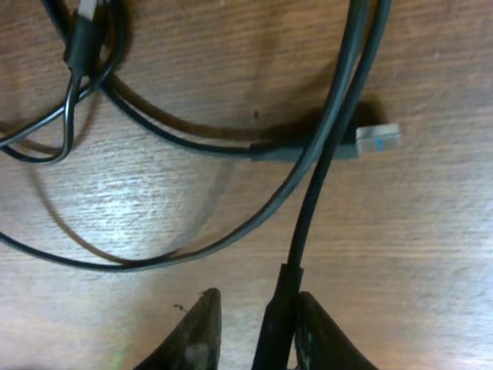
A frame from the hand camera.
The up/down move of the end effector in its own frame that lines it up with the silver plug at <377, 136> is 1.6 inches up.
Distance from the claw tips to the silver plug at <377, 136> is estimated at 2.5 inches.
